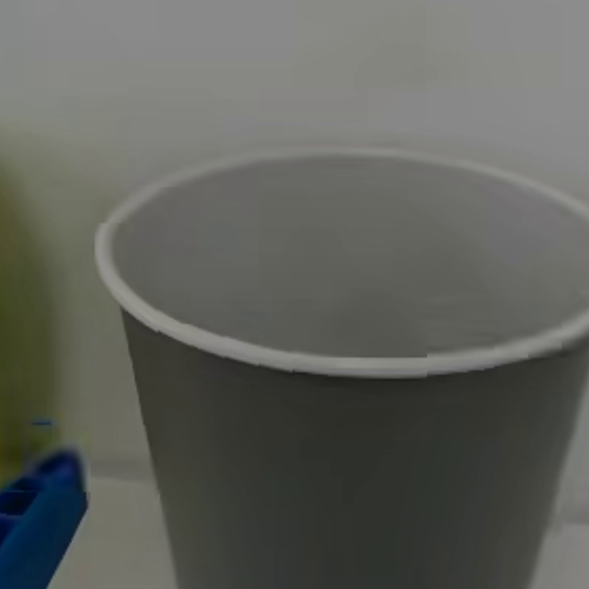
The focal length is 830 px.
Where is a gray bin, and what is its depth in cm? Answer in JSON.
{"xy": [360, 537], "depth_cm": 27.8}
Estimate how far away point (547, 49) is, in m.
0.395
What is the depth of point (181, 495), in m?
0.305
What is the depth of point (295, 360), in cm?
24.2
